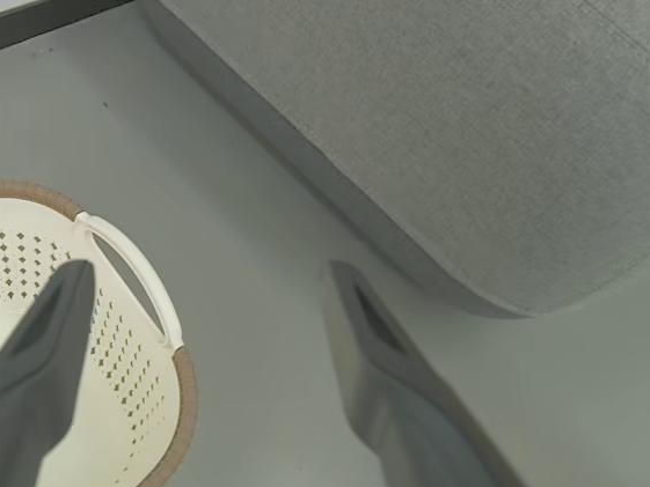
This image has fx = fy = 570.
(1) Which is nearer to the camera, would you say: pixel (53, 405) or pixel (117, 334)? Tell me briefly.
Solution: Closer: pixel (53, 405)
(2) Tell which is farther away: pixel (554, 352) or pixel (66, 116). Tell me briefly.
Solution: Pixel (554, 352).
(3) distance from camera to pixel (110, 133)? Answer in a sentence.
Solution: It's 23.3 inches away.
